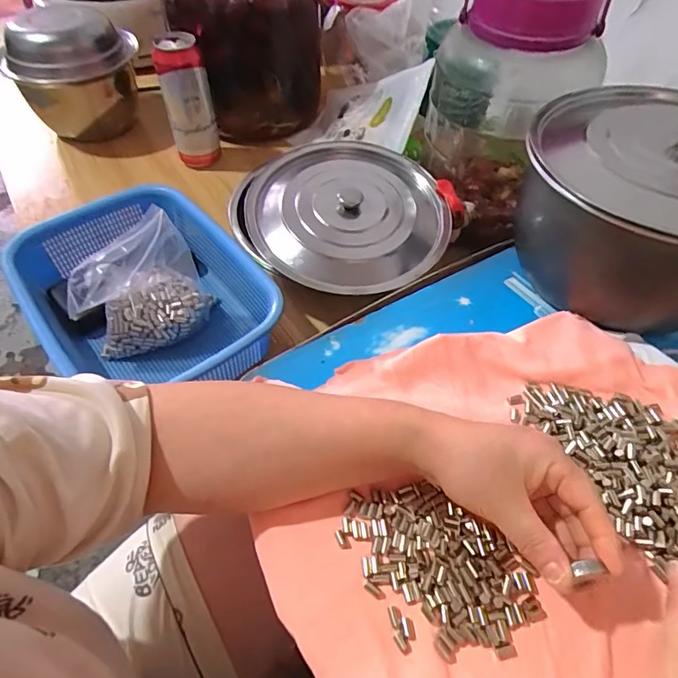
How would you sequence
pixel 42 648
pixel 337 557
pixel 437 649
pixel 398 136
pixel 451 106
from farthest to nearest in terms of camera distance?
pixel 398 136 > pixel 451 106 > pixel 337 557 > pixel 437 649 > pixel 42 648

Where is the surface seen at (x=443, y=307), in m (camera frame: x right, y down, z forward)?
(0.100, -0.030, 0.459)

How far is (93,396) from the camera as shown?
0.294m

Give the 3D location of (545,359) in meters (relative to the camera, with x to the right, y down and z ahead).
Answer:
(0.174, 0.017, 0.401)

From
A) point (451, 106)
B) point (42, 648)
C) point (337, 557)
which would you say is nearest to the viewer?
point (42, 648)

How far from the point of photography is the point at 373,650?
0.918 ft

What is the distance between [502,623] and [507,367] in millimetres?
191

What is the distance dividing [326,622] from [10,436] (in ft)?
0.677

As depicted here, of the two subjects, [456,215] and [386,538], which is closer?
[386,538]

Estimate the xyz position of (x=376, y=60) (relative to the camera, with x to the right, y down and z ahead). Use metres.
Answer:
(0.057, -0.424, 0.724)

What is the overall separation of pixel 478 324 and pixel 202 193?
0.497m

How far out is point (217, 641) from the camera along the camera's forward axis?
0.415 m

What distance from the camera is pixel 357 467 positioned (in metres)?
0.307

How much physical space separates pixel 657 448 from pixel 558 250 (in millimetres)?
185

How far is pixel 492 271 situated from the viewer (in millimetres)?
488

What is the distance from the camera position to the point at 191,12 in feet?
1.973

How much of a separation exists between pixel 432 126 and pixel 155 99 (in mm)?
545

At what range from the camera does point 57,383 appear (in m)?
0.291

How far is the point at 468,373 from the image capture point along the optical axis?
1.307 ft

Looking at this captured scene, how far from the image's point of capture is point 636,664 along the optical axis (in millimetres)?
278

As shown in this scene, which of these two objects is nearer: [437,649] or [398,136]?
[437,649]

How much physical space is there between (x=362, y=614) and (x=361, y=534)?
49mm

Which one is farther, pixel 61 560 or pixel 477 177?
pixel 477 177
